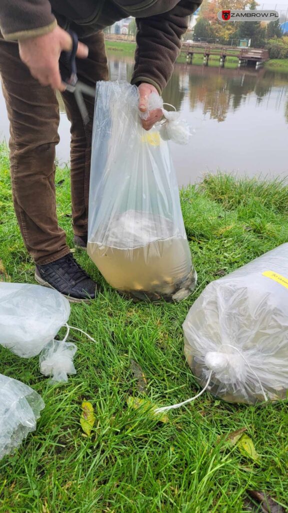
[request] How long is the plastic bag bundle at (135, 203) (m)?
[reply] 0.78 m
[request] Say which is nearer to the lens: the crumpled plastic bag on grass at (58, 360) or the plastic bag bundle at (135, 203).
[reply] The crumpled plastic bag on grass
[request] I'm curious how wide the dark sneaker at (67, 279) is. [m]
[reply] 0.13 m
[request] The plastic bag bundle at (135, 203) — how wide is it in reality (m)?
[reply] 0.32 m
[request] Could you check which is nearer to the camera, the dark sneaker at (67, 279) or the white plastic tie at (187, 400)?
[reply] The white plastic tie
